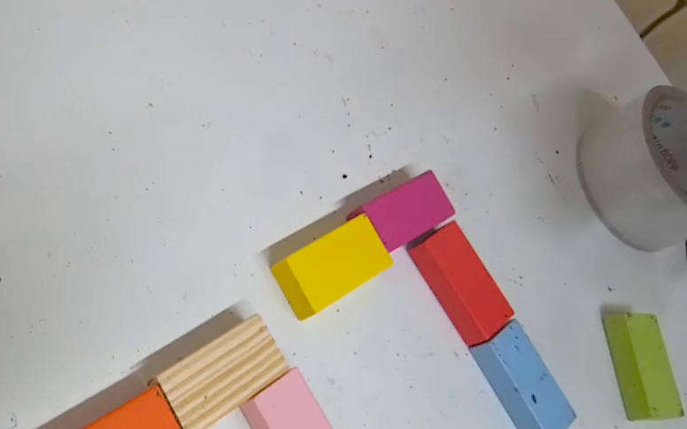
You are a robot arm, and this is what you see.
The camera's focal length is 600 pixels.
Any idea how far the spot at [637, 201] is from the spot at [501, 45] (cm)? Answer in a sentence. The distance from the spot at [637, 201] to the spot at [501, 45] is 13.4 cm.
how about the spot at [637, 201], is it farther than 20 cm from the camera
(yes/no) Yes.
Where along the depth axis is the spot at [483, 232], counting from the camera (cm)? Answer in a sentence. The camera is separated from the spot at [483, 232] by 40.3 cm.
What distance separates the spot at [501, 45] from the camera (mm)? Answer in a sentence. The z-distance from the camera to the spot at [501, 45] is 489 mm.
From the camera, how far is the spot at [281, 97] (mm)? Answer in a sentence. The camera sees the spot at [281, 97] at a depth of 355 mm.
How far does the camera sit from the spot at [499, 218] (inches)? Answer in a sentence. From the viewpoint of this photo, the spot at [499, 218] is 16.4 in away.
